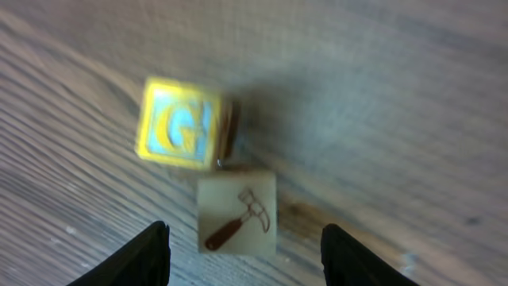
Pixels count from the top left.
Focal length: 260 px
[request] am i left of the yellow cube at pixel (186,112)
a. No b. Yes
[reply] a
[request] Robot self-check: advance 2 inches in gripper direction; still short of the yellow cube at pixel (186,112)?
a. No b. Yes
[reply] a
